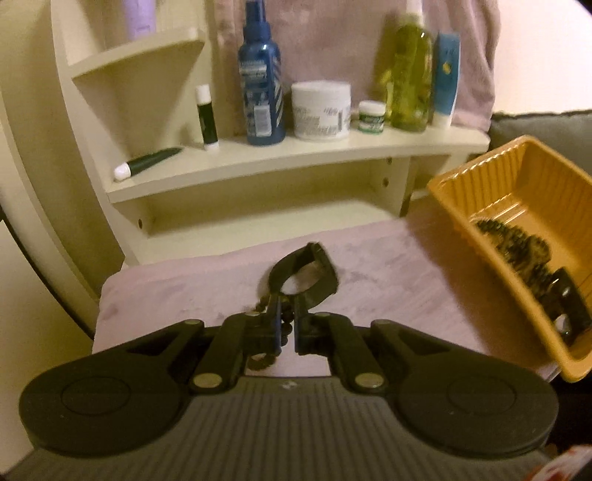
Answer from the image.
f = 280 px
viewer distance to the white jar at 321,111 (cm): 24.7
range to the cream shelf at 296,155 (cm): 24.6
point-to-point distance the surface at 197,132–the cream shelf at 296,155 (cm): 13.2
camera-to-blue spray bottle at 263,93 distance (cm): 23.1
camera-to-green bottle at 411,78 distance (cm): 25.2
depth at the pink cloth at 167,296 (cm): 24.0
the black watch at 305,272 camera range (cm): 25.7
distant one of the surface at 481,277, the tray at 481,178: tray at 481,178
